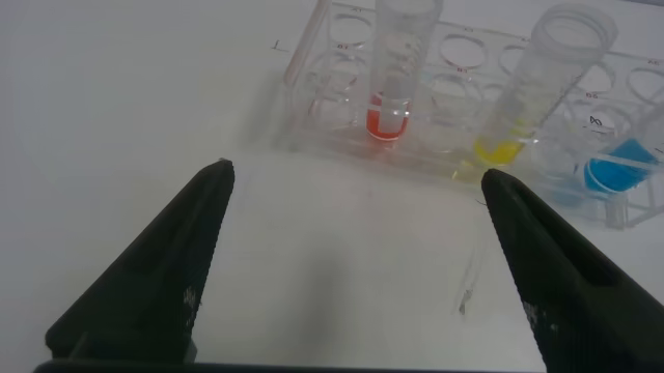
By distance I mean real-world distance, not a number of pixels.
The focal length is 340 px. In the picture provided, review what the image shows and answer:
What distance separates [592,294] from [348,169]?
18.6 cm

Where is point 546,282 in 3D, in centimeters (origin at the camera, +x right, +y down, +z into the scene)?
(5.5, 2.3, 8.4)

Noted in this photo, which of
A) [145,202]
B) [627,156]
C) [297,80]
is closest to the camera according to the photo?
[627,156]

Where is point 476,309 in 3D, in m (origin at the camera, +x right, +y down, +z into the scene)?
(0.090, 0.073, 0.206)

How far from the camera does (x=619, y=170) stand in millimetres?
199

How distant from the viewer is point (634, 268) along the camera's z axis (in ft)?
0.710

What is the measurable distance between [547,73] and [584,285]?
118mm

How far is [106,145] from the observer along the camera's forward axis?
263mm

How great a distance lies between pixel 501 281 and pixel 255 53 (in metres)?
0.267

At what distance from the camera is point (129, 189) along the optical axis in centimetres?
24.6

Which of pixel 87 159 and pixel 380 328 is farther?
pixel 87 159

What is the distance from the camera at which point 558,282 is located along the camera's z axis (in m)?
0.080

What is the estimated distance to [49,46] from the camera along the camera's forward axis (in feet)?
1.023

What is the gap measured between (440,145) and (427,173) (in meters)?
0.023

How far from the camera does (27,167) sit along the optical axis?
25.6cm

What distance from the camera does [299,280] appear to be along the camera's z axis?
0.707 ft

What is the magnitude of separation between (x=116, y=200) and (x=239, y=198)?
9.0 cm

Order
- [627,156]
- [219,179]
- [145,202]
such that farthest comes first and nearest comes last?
[145,202] > [627,156] > [219,179]

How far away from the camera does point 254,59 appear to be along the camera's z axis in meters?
0.298

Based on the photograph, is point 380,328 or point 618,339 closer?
point 618,339

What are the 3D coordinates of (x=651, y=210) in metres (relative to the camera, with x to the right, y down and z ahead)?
(0.225, 0.014, 0.233)

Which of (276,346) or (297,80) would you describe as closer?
(276,346)

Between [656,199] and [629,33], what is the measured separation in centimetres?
17.9
